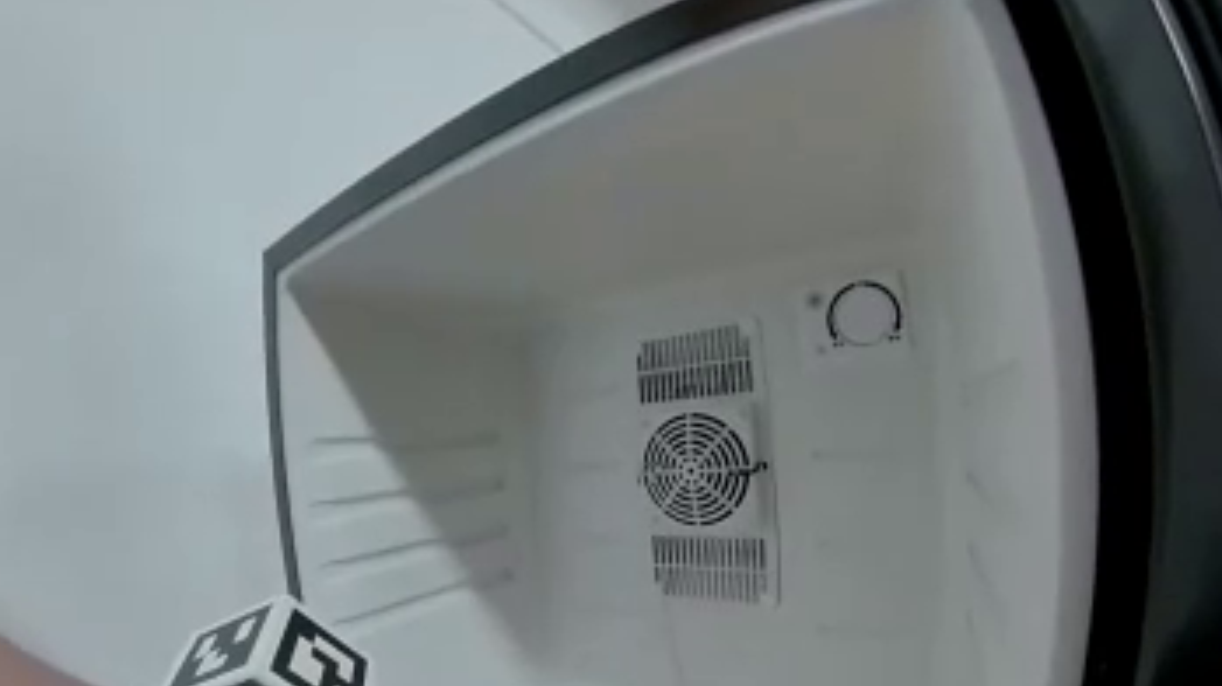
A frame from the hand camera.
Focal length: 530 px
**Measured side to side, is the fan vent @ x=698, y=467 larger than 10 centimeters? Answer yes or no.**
No.

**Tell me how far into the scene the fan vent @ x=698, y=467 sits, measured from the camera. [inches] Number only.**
14

